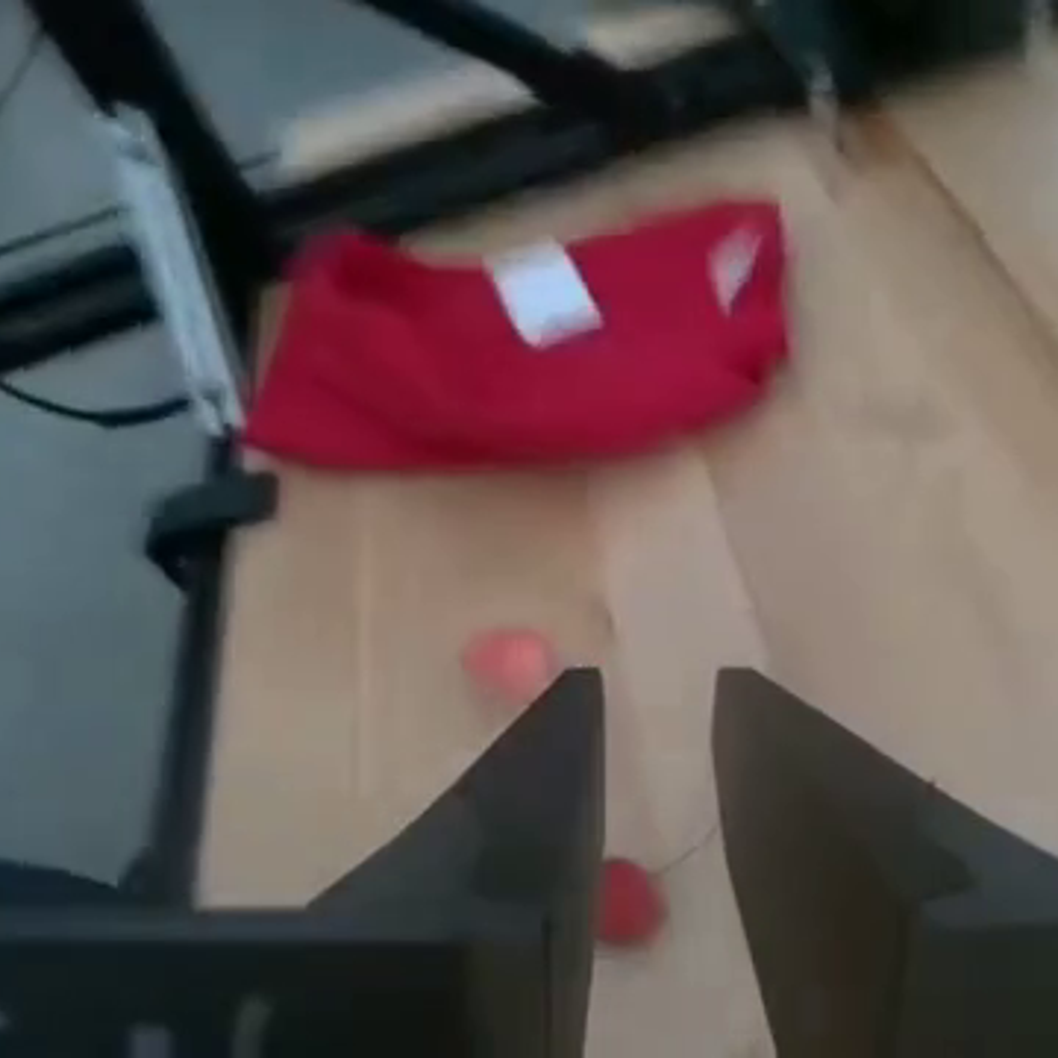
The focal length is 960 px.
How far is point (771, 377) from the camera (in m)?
0.376
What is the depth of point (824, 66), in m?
0.473
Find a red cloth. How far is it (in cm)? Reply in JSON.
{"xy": [407, 386], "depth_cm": 35.3}
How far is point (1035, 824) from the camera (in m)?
0.252
